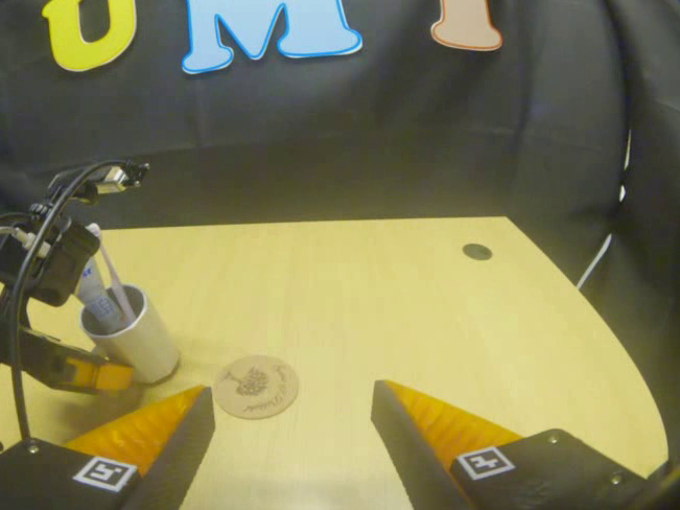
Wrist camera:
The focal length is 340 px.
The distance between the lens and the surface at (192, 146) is 601 mm.
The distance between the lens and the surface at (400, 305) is 438 mm.
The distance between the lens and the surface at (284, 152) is 599 mm.
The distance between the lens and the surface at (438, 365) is 343 mm.
